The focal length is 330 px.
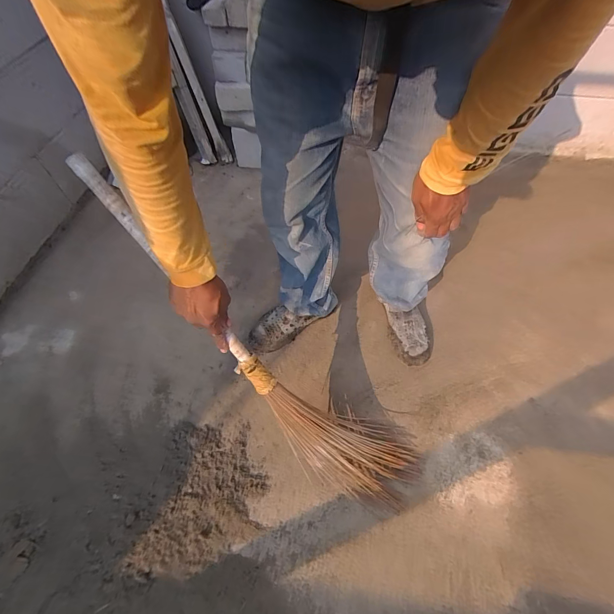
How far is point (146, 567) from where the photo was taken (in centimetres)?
66.5

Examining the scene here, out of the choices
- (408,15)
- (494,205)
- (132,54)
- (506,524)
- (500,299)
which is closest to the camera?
(132,54)

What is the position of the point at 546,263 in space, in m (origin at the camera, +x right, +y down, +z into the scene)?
(0.821, -0.150, 1.135)

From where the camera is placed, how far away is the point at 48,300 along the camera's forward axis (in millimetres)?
1016

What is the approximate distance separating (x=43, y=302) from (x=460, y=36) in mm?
1207

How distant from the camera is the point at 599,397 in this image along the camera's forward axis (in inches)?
34.32

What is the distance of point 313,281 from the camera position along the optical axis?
0.83m

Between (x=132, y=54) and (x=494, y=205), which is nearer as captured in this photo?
(x=132, y=54)

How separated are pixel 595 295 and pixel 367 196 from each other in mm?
862

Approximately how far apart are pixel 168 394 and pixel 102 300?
0.40 m

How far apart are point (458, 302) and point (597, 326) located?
0.40 metres

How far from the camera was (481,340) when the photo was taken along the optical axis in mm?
970

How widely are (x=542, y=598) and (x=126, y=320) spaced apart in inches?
46.48

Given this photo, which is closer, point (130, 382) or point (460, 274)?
point (130, 382)

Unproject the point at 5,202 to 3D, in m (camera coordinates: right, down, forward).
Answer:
(-0.859, -0.298, 0.943)

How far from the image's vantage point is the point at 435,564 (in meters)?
0.68

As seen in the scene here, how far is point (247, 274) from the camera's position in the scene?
1090mm

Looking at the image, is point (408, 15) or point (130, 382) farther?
point (130, 382)

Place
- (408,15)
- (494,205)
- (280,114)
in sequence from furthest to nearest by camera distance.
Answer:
(494,205) > (280,114) > (408,15)

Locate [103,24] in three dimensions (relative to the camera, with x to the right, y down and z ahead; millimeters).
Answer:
(-151, -210, 246)

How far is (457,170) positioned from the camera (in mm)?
471

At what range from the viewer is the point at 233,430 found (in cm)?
82.2

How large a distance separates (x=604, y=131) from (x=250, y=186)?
137.0cm
